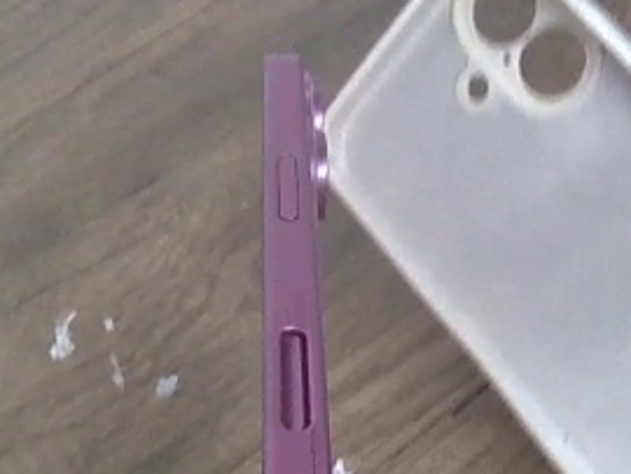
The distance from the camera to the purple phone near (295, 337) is 11 centimeters.
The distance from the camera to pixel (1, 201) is 37 centimeters.
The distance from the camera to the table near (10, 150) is 39 centimeters.
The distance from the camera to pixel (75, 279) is 33 centimeters.
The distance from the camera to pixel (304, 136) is 13 centimeters.
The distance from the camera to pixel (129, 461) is 27 centimeters.
